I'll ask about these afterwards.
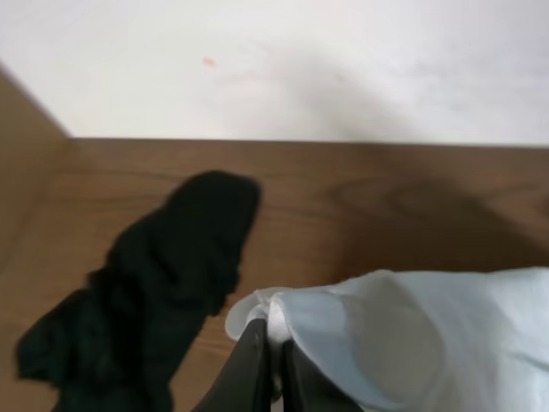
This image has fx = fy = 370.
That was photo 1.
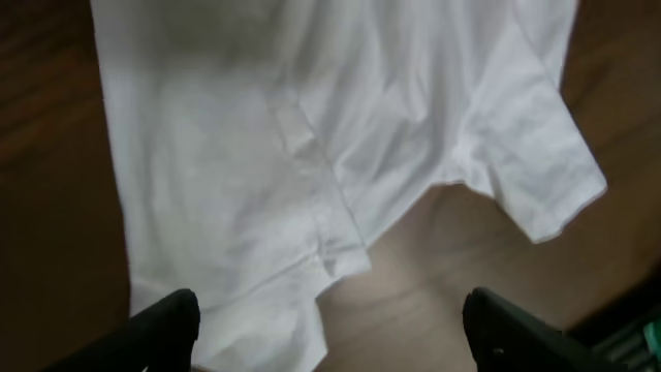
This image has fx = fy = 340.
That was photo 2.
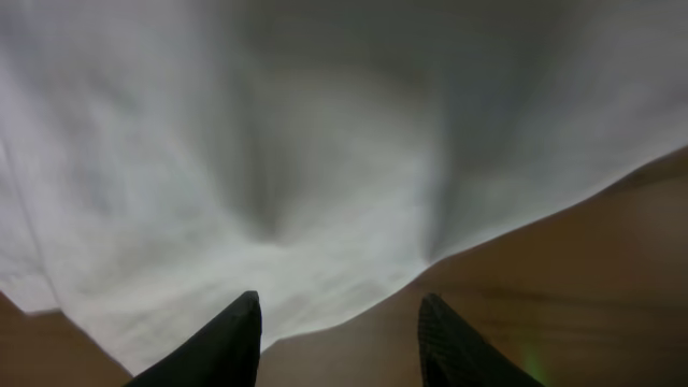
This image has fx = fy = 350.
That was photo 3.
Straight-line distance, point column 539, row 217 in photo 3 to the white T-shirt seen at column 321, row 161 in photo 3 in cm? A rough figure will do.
The distance is about 7 cm.
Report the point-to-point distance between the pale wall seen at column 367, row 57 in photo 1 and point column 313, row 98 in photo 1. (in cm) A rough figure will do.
Roughly 10 cm in a straight line.
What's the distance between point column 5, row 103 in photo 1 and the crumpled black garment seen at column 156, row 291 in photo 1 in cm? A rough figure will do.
My estimate is 40 cm.
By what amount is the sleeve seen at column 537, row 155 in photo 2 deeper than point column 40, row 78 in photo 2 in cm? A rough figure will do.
Roughly 5 cm.
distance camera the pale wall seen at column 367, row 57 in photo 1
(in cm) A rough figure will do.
Looks like 46 cm.
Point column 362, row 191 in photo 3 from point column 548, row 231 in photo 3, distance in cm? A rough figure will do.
Around 6 cm.
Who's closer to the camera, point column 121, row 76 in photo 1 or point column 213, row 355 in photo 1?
The nearer one is point column 213, row 355 in photo 1.
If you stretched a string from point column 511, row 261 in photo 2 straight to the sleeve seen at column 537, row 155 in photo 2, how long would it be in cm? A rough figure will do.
Approximately 9 cm.
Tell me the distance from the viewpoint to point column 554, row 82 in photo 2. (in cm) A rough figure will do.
The depth is 26 cm.
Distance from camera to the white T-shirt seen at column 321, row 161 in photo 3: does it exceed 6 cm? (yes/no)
yes
